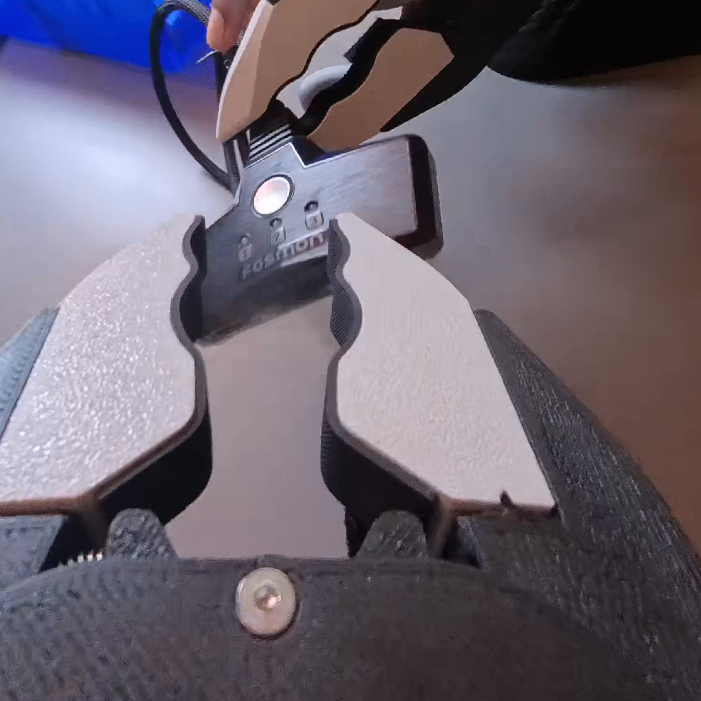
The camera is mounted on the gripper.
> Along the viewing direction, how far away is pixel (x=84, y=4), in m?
0.301 m.
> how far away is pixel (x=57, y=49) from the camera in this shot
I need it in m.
0.371 m.
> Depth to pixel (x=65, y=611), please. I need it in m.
0.051 m.
